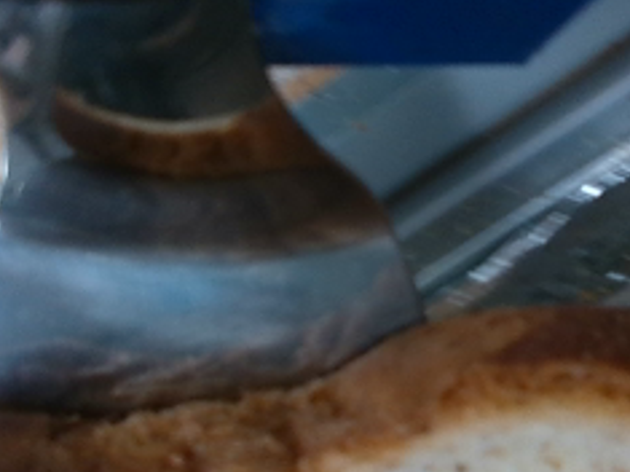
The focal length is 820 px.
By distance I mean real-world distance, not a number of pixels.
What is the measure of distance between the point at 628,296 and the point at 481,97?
4.6 cm

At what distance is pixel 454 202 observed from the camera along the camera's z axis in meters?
0.135

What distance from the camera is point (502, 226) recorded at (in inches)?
5.34

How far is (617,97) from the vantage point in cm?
12.8

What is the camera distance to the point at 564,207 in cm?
13.5

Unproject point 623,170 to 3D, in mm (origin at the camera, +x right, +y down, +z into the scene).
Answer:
(50, -11, 131)

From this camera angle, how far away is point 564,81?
135 mm

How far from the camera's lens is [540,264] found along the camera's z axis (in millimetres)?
139

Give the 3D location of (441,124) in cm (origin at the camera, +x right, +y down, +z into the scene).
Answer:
(2.2, -2.0, 14.3)

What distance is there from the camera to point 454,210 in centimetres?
13.5

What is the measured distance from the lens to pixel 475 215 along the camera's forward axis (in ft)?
0.443

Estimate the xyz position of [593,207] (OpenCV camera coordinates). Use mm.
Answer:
(46, -5, 135)

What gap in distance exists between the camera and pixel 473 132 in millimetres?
139
